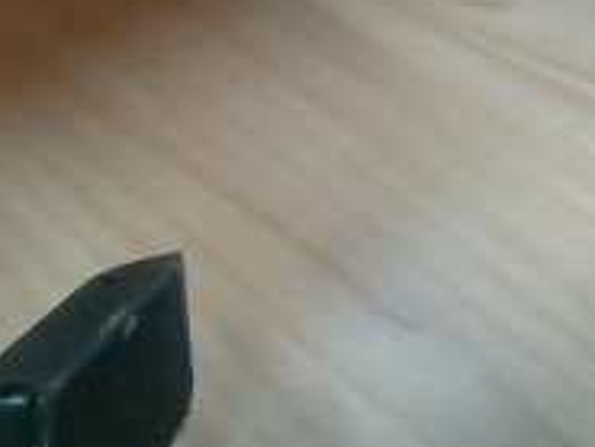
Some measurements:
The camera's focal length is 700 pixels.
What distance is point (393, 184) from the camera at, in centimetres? about 15.3 cm
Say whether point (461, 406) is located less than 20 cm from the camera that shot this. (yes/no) yes
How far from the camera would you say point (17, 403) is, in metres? about 0.065 m
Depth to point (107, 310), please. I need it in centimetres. about 8.1 cm
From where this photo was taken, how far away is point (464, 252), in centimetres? about 14.3 cm
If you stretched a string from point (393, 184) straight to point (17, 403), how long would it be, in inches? about 4.0 in
